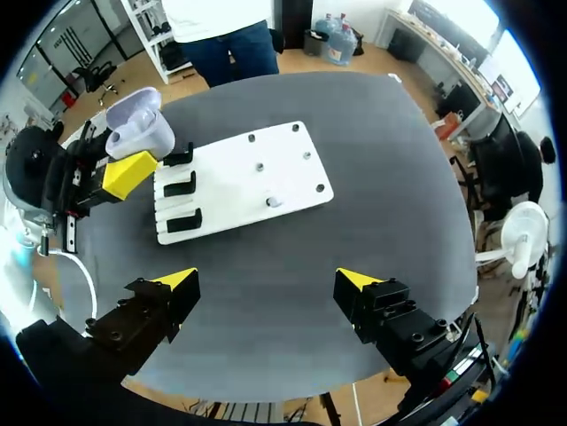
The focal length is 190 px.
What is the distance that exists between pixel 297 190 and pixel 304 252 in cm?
9.5

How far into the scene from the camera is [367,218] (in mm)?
280

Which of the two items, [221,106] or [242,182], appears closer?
[242,182]

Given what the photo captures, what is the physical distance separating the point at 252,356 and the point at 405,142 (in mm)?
507

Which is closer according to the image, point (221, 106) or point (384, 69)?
point (221, 106)

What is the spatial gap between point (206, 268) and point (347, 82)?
1.684 feet

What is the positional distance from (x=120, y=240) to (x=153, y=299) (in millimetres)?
335

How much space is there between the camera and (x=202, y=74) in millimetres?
641

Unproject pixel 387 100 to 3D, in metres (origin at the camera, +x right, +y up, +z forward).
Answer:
(0.291, 0.270, 0.355)

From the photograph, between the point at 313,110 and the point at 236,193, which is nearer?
the point at 236,193

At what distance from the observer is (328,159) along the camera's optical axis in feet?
1.01

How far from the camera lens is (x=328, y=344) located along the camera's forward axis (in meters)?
0.23

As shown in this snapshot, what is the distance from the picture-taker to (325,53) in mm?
1392

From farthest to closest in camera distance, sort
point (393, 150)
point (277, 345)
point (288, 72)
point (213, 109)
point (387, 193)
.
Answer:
point (288, 72), point (213, 109), point (393, 150), point (387, 193), point (277, 345)

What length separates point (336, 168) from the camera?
0.998ft

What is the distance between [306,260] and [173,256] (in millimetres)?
215

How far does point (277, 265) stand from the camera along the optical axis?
0.27m

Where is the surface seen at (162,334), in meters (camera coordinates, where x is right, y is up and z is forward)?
(-0.049, -0.056, 0.058)

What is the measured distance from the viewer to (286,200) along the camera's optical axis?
285 millimetres

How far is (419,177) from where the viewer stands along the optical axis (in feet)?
0.98

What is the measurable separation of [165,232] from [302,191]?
23.7cm

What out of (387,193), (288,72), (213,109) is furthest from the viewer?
(288,72)

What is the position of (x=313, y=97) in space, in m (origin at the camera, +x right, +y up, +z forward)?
(0.087, 0.239, 0.352)
